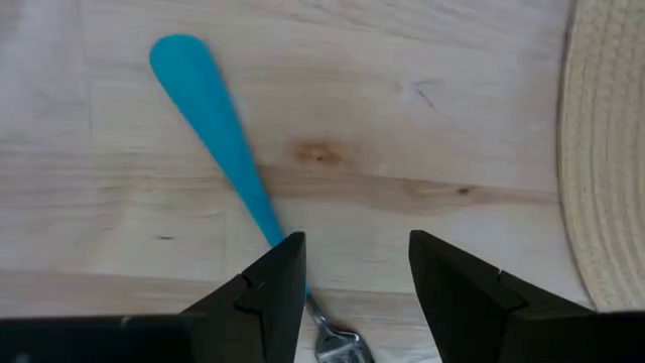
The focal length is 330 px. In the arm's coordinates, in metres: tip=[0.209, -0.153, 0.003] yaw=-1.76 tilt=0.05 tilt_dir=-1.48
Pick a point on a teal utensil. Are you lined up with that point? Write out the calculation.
Teal utensil: pixel (182, 62)
Going straight down, the gripper lands at: (348, 218)
Offset right in the picture ≈ -0.056 m
Offset up in the picture ≈ 0.058 m
Picture right, in the arm's axes = (cos(yaw), sin(yaw)) = (cos(-1.76), sin(-1.76)) = (-0.188, -0.982)
Picture up, in the arm's axes = (-sin(yaw), cos(yaw)) = (0.982, -0.188)
Move = offset right × picture right + offset up × picture up = -0.056 × (-0.188, -0.982) + 0.058 × (0.982, -0.188) = (0.067, 0.044) m
Goal = tip + move = (0.209, -0.153) + (0.067, 0.044) = (0.276, -0.109) m
Length of the move = √(0.067² + 0.044²) = 0.080 m
Lined up (within 0.02 m)? 0.080 ≥ 0.02, so no
